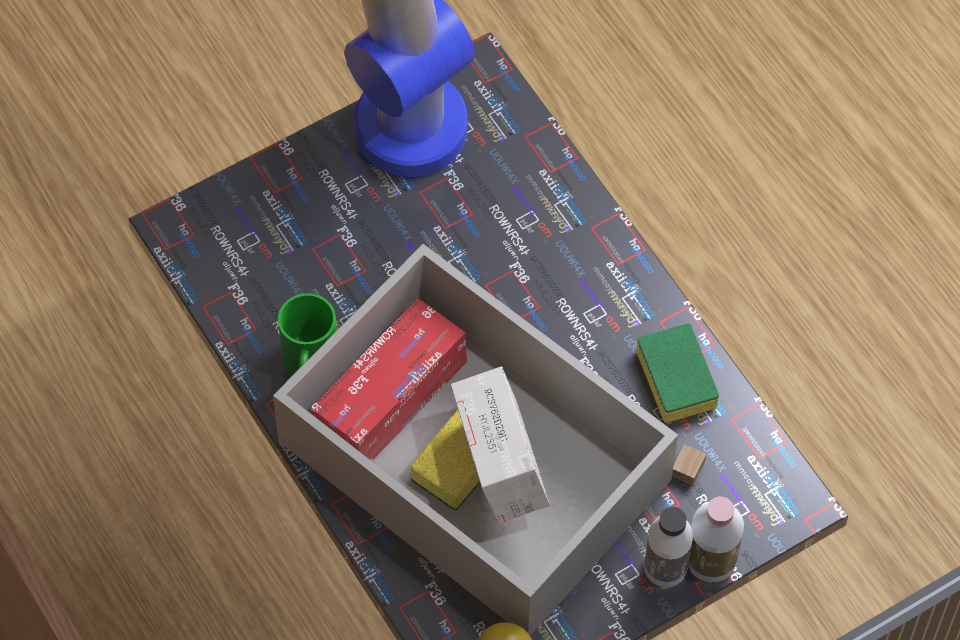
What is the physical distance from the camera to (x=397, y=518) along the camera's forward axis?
3.463m

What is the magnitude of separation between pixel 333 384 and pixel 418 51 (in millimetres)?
401

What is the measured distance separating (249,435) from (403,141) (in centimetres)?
89.0

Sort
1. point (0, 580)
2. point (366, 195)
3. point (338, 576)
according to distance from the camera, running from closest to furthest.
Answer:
point (0, 580), point (366, 195), point (338, 576)

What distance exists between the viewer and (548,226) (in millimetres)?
3700

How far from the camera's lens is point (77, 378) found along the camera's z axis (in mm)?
4515

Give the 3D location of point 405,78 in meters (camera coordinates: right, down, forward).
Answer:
(-0.087, -0.282, 3.553)

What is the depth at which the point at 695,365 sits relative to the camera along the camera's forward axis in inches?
140.77

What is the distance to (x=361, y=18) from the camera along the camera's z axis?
481.7 cm

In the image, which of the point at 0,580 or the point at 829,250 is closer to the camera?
the point at 0,580

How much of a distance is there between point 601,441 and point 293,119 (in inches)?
52.14

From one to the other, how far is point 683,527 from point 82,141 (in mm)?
1659

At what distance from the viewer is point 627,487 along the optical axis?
3405 millimetres

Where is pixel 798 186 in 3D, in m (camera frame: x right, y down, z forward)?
(0.489, -0.205, 4.679)

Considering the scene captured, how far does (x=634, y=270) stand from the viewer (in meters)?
3.672

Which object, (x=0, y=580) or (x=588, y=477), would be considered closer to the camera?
(x=0, y=580)

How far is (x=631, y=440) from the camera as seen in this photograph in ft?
11.522
